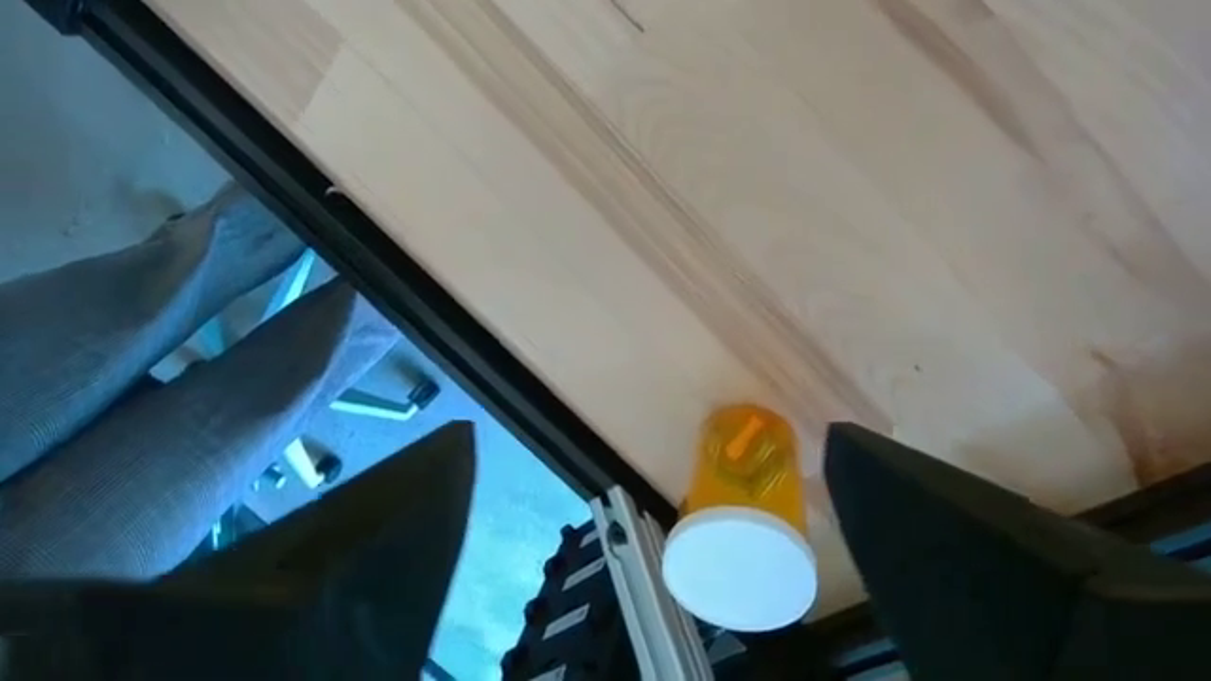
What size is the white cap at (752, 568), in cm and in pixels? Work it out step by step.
Actual size ≈ 4.3 cm
Edges: (663, 568), (814, 568)
Size in the image = 814 − 663 = 151 px
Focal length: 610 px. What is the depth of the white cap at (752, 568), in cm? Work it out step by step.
Depth = focal length × actual size / size in the image = 610 × 4.3 / 151 = 17.4 cm
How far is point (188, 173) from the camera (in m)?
1.191
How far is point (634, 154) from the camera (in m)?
0.196
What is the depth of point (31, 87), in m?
1.214
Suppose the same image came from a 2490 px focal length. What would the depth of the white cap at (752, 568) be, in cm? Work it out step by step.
Depth = focal length × actual size / size in the image = 2490 × 4.3 / 151 = 70.9 cm
